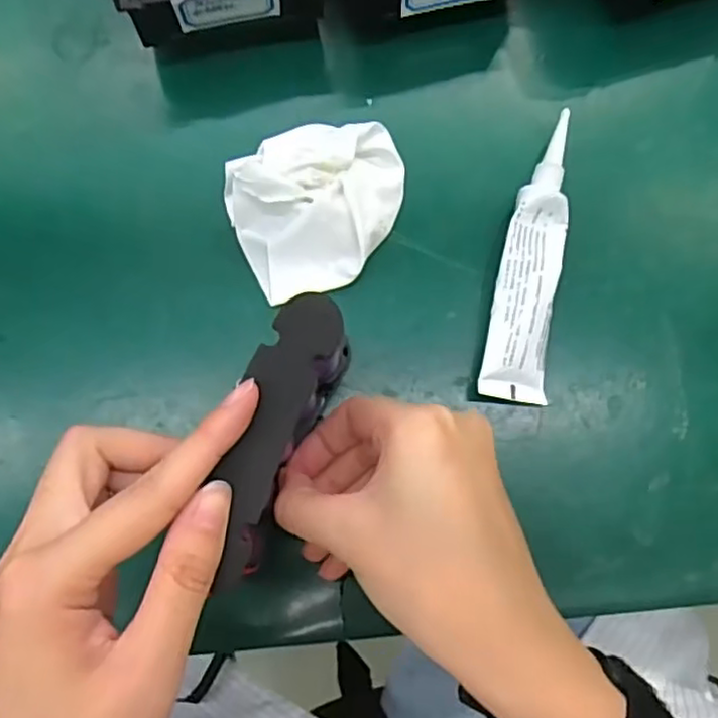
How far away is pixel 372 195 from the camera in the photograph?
0.344 meters

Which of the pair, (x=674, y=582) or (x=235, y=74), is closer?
(x=674, y=582)

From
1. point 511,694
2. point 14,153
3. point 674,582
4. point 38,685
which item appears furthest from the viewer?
point 14,153

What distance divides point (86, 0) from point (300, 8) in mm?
122

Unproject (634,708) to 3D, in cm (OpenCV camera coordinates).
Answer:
(9.6, 12.2, 23.6)

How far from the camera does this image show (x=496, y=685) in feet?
0.750

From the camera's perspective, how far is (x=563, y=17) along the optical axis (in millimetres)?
388

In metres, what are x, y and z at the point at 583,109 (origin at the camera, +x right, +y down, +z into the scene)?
(0.125, -0.139, 0.375)

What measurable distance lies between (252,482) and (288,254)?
0.148m

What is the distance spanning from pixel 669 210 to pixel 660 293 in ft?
0.158

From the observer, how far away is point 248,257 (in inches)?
13.63

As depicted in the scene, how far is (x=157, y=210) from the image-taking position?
0.357 metres

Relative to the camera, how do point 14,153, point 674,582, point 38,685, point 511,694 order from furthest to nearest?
point 14,153, point 674,582, point 511,694, point 38,685

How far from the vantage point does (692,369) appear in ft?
1.146

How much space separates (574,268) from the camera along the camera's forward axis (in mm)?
356

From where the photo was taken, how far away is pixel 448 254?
0.351 metres

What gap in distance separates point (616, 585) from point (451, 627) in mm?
134

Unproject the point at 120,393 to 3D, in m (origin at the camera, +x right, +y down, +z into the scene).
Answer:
(-0.119, 0.017, 0.336)

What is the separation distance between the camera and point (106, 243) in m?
0.355

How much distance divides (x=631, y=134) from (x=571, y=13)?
8.1cm

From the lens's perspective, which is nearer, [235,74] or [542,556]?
[542,556]

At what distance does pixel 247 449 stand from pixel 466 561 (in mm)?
85
